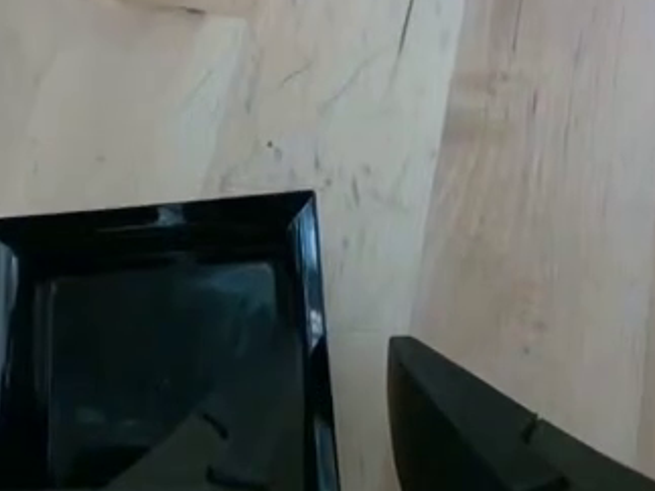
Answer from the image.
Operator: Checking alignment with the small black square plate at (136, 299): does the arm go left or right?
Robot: Left
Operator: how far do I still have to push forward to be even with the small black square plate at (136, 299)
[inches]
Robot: 0.9 inches
